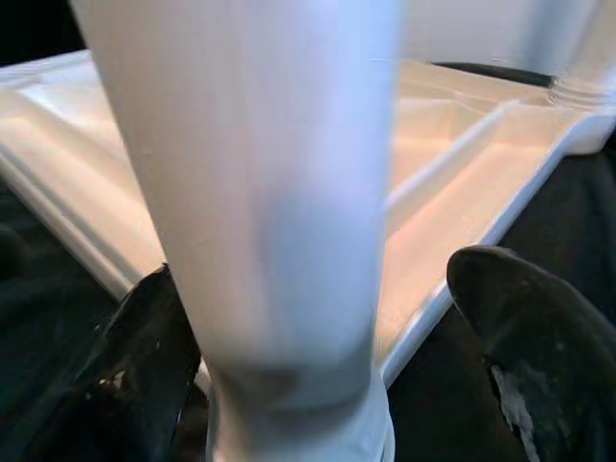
**What's farther from the viewpoint: the spot at pixel (27, 212) or the spot at pixel (290, 385)?**
spot at pixel (27, 212)

**how far is the spot at pixel (313, 425) from the spot at pixel (82, 290) in real life
[cm] Just the number.**
13.0

**What's the distance from my viewpoint to the spot at pixel (275, 434) in cm? Just the number.**
7.6

**Estimate the camera's range to the spot at pixel (82, 290). [cm] Just the number.**
16.3

**Estimate the camera's range to the spot at pixel (500, 337). [cm] Just the number.**
7.5

**How far off is the spot at pixel (27, 212) from the spot at pixel (275, 434) in cm? Just the number.**
19.4

**What is the Euclidean distance between the spot at pixel (290, 385) and the spot at pixel (295, 321) in cm? Just the number.**
1.5

**what is distance of the spot at pixel (295, 321) to the camera
[cm] Just the number.**
6.0

